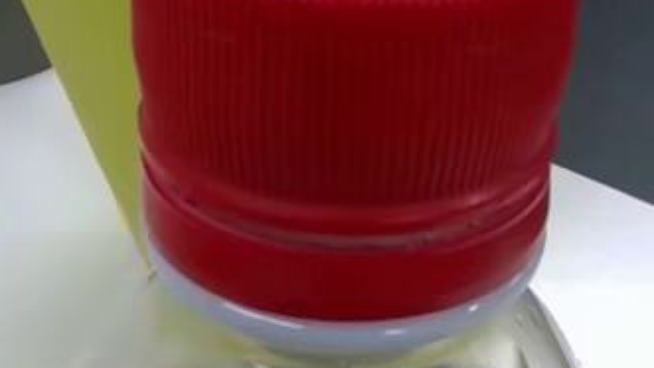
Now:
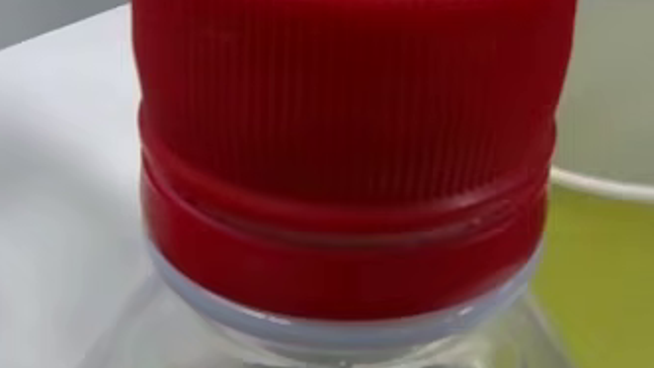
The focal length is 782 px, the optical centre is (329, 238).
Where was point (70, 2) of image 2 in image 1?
out of view
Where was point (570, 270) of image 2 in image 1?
out of view
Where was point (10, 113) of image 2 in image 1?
out of view
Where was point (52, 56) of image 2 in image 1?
out of view
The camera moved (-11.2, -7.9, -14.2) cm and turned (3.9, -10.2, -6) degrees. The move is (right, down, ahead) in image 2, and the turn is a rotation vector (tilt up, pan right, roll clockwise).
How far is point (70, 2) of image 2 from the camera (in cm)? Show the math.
Same point in image 1: out of view, so can't triangulate
Depth ≈ 194.6 cm
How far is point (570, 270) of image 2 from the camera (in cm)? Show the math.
Same point in image 1: out of view, so can't triangulate
Depth ≈ 33.1 cm
